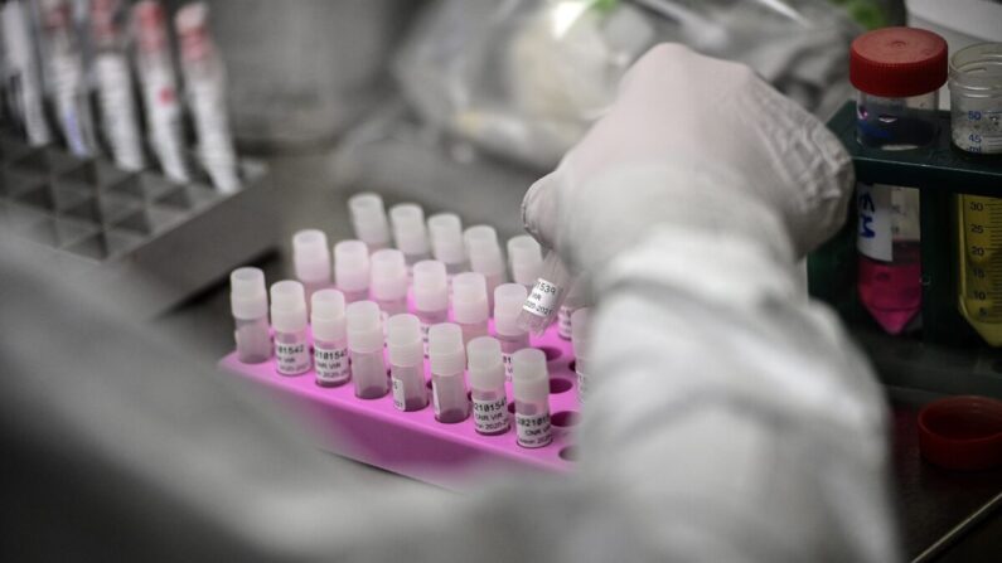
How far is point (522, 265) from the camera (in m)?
1.09
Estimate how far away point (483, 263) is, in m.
1.10
